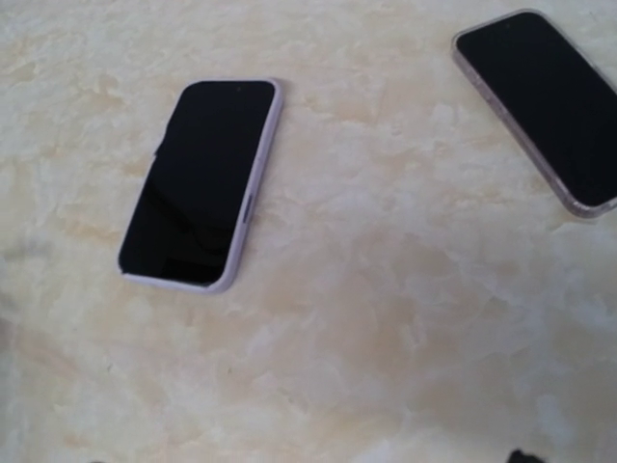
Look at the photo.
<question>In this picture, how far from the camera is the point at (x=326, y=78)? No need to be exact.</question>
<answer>approximately 33 centimeters</answer>
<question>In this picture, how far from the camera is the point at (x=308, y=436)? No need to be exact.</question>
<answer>approximately 23 centimeters</answer>
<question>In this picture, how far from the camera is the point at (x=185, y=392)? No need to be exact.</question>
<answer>approximately 25 centimeters</answer>
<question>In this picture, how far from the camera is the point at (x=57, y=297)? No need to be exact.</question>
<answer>approximately 29 centimeters</answer>
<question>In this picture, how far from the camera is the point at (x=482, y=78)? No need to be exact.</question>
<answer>approximately 29 centimeters</answer>
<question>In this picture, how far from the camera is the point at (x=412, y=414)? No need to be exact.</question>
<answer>approximately 22 centimeters</answer>
